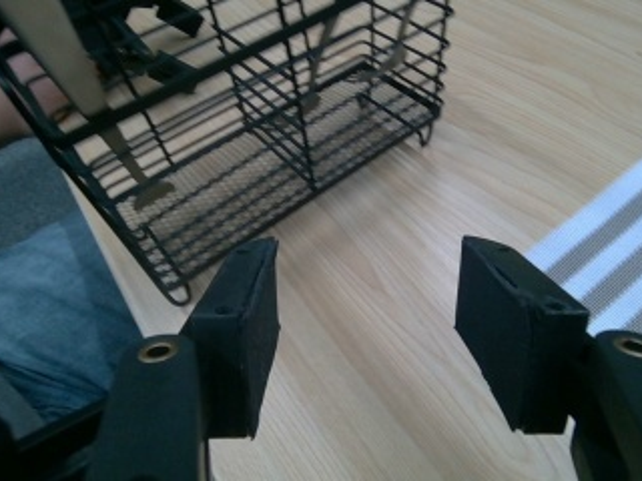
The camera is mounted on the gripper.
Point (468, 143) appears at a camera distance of 30.1 cm.
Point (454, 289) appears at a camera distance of 23.8 cm.
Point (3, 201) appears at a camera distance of 129.3 cm.
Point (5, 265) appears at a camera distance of 35.9 cm.
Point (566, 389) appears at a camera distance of 7.2 cm.
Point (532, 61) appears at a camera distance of 34.6 cm.
